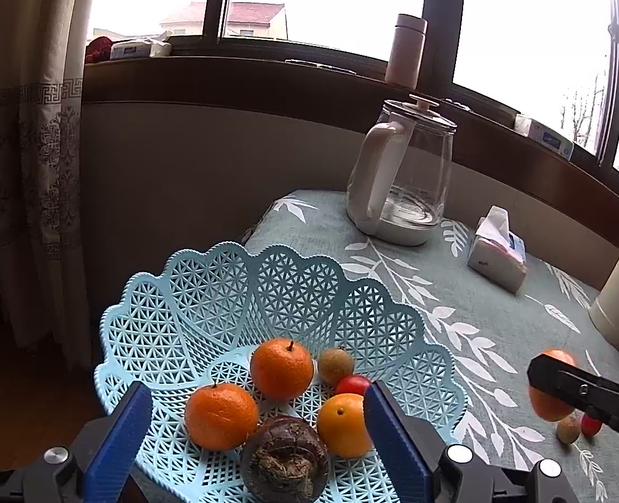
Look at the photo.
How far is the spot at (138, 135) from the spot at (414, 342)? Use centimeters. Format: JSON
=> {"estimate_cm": 76.2}
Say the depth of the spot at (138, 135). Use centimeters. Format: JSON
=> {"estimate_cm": 71.5}
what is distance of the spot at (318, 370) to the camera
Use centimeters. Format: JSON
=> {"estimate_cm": 22.7}
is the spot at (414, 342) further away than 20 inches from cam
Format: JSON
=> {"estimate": false}
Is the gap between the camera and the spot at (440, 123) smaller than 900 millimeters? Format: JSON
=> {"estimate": true}
